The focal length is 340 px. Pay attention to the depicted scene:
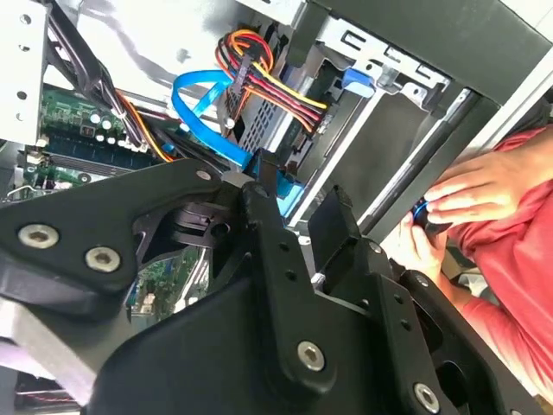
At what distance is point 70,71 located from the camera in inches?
7.74

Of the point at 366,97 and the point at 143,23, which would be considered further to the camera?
the point at 143,23

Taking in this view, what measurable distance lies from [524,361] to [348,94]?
679mm

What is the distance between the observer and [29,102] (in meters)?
0.140

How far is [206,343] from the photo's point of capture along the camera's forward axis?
63mm

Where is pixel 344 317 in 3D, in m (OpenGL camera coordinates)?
(0.017, -0.027, -0.084)

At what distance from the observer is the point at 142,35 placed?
27.7cm

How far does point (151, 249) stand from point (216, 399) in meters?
0.055

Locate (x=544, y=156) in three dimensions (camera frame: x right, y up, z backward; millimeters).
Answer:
(384, 70, -482)

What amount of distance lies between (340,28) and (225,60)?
6.1 cm

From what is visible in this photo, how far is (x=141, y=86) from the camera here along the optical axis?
30.4 centimetres

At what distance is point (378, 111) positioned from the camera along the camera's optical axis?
270mm

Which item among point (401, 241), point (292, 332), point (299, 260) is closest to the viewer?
point (292, 332)

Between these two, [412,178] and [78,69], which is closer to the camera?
[78,69]

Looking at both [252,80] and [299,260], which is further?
[252,80]

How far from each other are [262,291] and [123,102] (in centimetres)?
21.5

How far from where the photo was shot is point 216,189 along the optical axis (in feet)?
0.367

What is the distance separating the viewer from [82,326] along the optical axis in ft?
0.207

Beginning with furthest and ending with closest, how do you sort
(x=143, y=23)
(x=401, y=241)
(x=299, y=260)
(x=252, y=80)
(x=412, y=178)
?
(x=401, y=241) → (x=143, y=23) → (x=412, y=178) → (x=252, y=80) → (x=299, y=260)

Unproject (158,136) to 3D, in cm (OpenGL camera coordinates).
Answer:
(-9.1, 5.4, -26.7)

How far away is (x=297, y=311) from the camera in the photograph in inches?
2.77

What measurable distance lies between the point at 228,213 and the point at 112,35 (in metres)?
0.238

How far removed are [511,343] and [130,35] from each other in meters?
0.766
